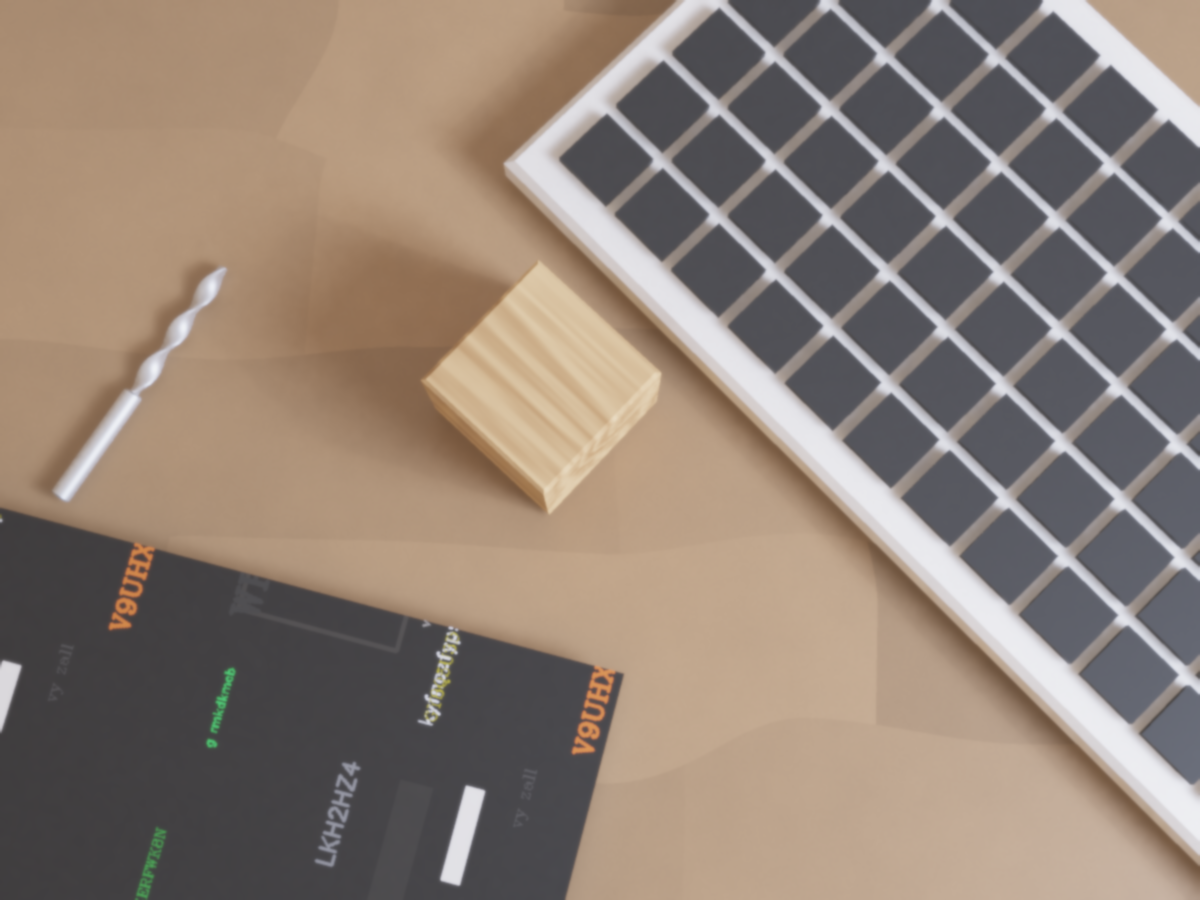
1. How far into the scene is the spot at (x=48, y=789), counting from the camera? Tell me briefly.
Close to 0.420 m.
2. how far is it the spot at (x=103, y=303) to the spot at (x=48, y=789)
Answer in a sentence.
It's about 0.117 m.
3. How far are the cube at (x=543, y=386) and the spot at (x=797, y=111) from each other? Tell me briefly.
Straight line: 0.095 m.
